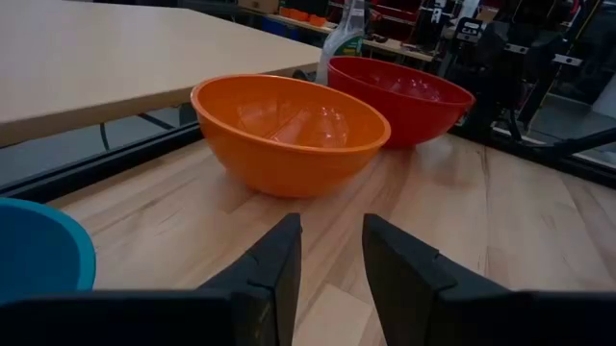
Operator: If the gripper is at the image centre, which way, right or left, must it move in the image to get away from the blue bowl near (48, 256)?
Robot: right
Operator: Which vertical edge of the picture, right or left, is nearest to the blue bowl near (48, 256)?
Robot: left
